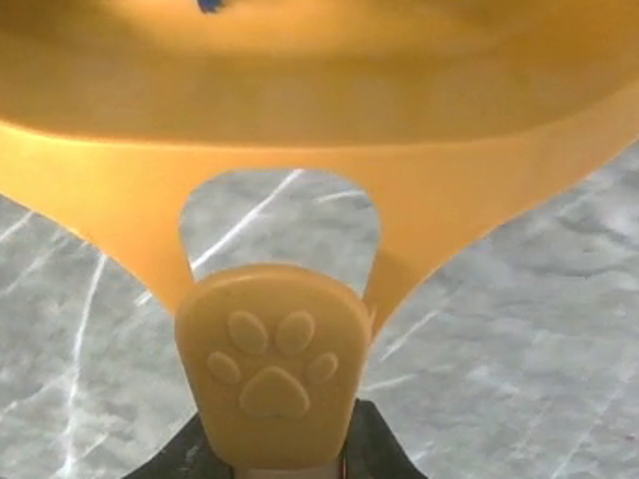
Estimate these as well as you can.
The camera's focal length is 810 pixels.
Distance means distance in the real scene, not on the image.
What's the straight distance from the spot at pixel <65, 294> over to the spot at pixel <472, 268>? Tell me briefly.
Somewhere around 0.147 m.
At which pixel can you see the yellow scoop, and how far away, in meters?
<264, 71>, 0.100 m
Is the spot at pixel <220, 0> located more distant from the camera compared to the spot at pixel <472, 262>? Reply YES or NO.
NO.
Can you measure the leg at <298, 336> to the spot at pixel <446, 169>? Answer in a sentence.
I'd need a view that shows the leg, and this one doesn't.
